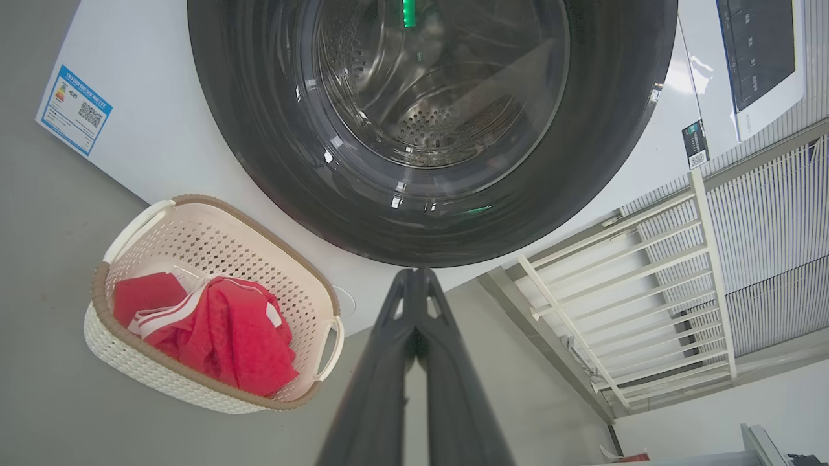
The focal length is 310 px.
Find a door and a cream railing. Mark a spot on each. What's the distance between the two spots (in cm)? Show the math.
Door: at (259, 162), depth ≈ 38.7 cm
Cream railing: at (622, 304), depth ≈ 180.4 cm
Offset across the image ≈ 144.3 cm
Depth offset = 180.4 − 38.7 = 141.7 cm
Straight-line distance = √(offset across the image² + depth offset²) = √(144.3² + 141.7²) = 202.2 cm
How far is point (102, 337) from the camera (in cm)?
30.9
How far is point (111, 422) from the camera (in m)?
0.349
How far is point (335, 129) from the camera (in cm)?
43.1
